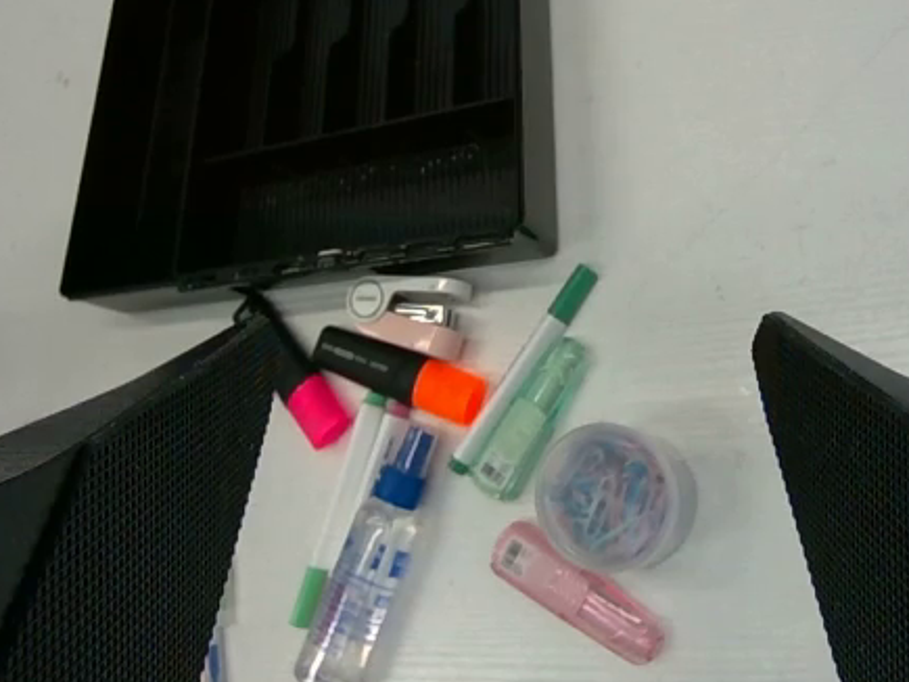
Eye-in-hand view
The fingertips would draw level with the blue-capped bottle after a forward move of 4.6 cm.
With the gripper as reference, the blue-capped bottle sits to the left.
